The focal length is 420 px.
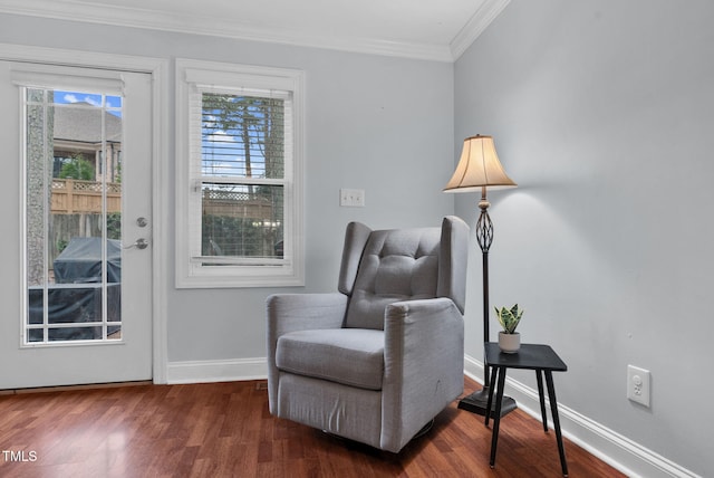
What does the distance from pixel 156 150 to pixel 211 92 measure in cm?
50

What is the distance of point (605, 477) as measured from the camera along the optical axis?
1490 mm

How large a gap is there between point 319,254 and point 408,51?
1.51 m

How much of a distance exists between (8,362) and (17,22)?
192 cm

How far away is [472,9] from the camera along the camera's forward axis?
247 cm

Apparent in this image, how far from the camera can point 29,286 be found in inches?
95.3

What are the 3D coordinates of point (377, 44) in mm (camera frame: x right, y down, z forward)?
(139, -1310, 2836)

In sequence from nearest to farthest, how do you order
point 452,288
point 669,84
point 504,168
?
point 669,84 → point 452,288 → point 504,168

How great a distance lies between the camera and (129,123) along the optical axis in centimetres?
254

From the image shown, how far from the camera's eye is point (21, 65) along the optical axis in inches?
94.3

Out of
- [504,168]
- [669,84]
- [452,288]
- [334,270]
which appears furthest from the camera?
[334,270]

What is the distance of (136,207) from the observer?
2541 mm

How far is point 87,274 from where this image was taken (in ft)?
8.16

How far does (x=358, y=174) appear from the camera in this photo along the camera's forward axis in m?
2.83

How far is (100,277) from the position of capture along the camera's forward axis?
8.21 feet

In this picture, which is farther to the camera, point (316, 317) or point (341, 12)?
point (341, 12)

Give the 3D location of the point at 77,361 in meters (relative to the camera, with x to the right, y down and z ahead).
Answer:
(-1.63, 0.71, 2.46)

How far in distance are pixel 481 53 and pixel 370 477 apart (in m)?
2.37

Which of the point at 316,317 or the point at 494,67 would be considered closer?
the point at 316,317

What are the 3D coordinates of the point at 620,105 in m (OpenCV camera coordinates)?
(0.98, -0.49, 1.56)

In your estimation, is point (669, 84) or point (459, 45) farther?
point (459, 45)

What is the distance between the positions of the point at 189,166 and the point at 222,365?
4.09 ft

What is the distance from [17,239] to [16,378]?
78cm
